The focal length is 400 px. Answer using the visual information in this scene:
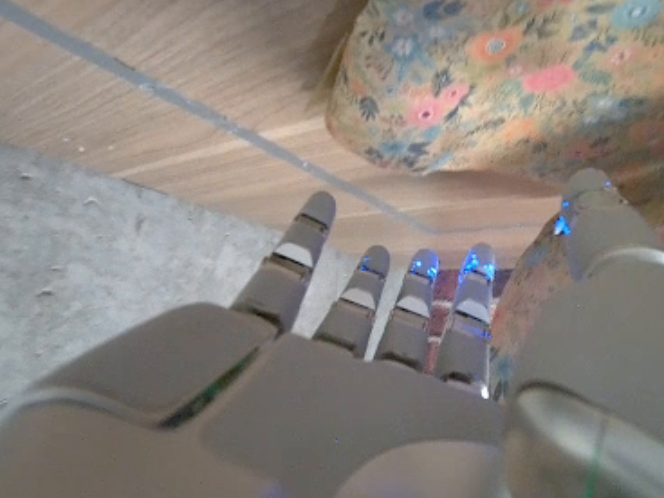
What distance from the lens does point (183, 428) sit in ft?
0.200

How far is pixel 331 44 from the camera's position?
0.473 ft

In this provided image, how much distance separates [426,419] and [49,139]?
0.249 meters

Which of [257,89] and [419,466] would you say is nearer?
[419,466]

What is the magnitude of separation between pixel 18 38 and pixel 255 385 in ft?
0.547

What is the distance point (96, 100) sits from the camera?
0.666 feet

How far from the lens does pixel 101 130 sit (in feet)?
0.750

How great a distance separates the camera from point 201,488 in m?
0.054

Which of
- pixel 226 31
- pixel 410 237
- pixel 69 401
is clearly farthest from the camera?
pixel 410 237

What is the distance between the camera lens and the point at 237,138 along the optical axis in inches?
8.44

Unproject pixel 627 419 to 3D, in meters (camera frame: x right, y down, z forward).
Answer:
(0.034, 0.018, 0.039)

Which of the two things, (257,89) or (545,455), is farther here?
(257,89)

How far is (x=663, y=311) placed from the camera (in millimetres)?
49

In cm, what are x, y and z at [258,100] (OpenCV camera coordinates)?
(-2.7, -5.7, 18.2)

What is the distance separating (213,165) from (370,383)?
0.200 m

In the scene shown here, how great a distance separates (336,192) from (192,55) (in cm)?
11.1

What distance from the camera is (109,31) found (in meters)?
0.162

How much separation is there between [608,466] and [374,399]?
3.7 cm

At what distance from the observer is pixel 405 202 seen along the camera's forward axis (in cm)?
25.7

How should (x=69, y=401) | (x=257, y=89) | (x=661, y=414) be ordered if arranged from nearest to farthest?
(x=661, y=414)
(x=69, y=401)
(x=257, y=89)

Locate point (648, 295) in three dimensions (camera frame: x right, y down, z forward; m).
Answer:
(0.049, 0.007, 0.052)

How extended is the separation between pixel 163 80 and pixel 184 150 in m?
0.056

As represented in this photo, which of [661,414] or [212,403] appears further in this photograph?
[212,403]
